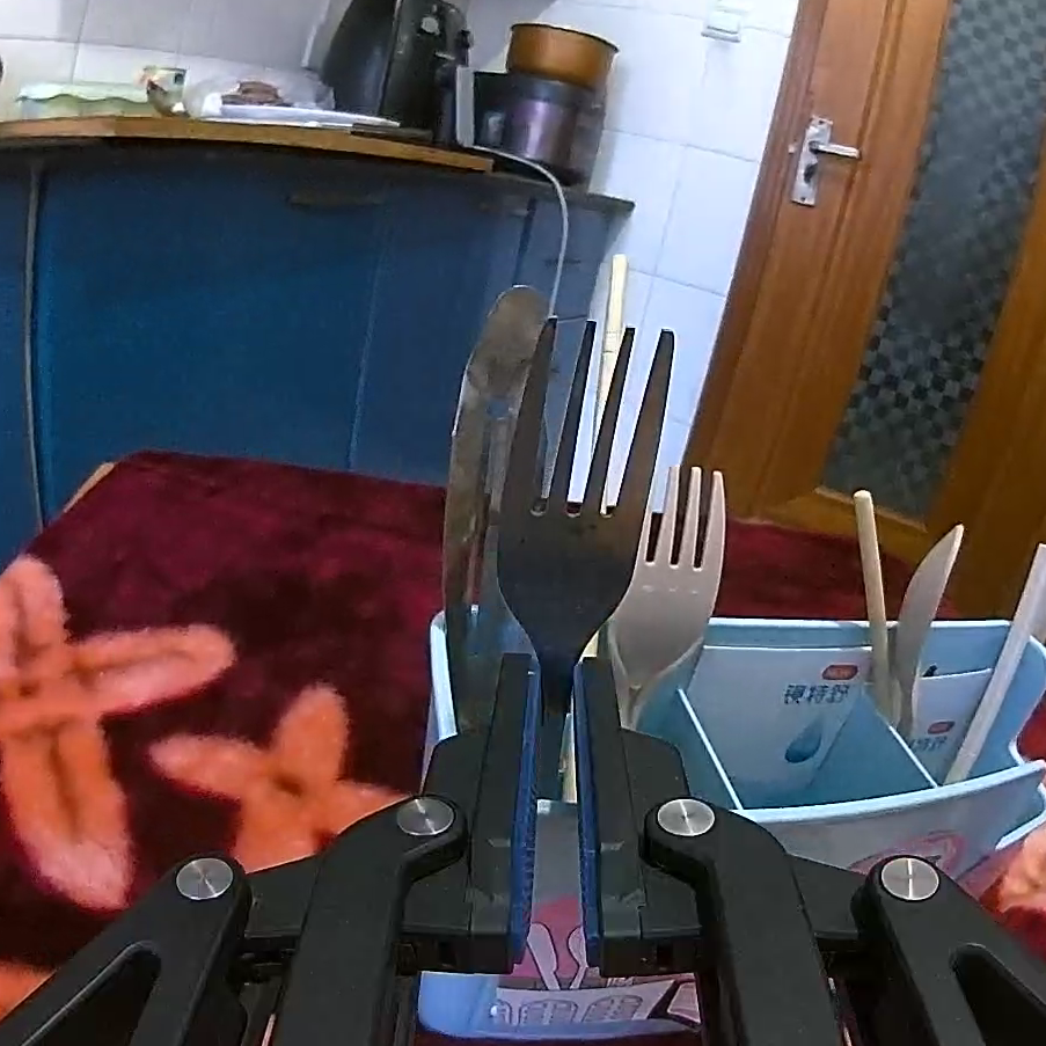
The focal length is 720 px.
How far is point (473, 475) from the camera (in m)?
0.14
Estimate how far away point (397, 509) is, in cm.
40.4
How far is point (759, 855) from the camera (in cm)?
7.1
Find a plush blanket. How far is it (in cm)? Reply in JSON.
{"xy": [202, 667], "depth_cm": 25.0}
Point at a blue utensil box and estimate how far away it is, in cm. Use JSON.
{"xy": [774, 724], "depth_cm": 19.1}
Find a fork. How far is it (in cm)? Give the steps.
Location: (568, 563)
Endpoints: (498, 545), (634, 568)
Apparent size = sqrt((634 - 498)^2 + (568 - 545)^2) = 138 px
True size: about 2.3 cm
Distance = focal length * true size / apparent size = 720 * 2.3 / 138 = 12.0 cm
